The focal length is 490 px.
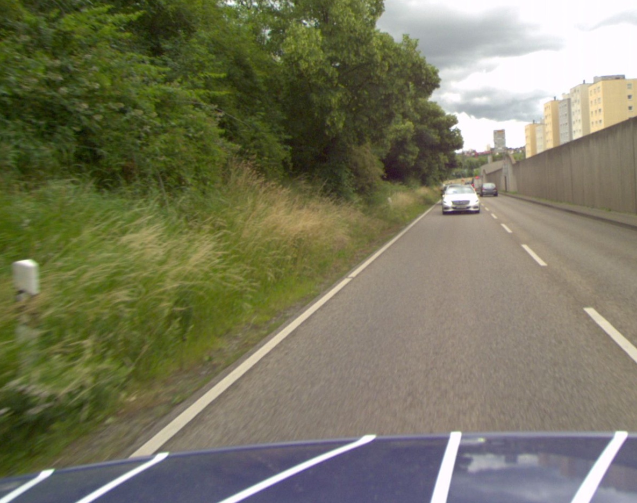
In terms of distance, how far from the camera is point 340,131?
14.4m

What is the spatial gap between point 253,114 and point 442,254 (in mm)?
6025

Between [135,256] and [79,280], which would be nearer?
[79,280]

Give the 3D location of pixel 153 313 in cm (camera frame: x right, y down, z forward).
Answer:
(-134, 51, 503)

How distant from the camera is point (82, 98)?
850 cm

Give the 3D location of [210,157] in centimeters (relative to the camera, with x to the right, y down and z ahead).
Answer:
(-185, -179, 994)

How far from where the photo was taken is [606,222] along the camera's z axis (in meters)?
14.7

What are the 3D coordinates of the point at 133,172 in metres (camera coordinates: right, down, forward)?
(-2.65, -1.27, 8.52)

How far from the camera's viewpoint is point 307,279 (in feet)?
29.2

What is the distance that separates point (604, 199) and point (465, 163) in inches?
2284

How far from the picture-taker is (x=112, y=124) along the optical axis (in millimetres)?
8710

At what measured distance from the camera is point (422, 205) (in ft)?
105

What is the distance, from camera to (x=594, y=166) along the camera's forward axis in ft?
60.4

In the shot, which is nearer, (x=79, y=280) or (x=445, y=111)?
(x=79, y=280)

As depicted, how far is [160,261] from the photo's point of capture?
19.1ft

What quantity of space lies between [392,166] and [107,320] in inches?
1402

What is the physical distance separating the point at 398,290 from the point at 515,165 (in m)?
46.3

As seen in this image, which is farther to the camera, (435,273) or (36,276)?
(435,273)

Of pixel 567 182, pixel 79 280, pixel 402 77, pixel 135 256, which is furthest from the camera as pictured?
pixel 567 182

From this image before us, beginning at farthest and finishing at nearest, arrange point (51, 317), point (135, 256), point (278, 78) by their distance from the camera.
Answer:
point (278, 78) > point (135, 256) > point (51, 317)

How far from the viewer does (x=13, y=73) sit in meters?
7.57

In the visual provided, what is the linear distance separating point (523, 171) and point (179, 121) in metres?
38.9

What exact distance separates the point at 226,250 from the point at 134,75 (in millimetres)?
3437
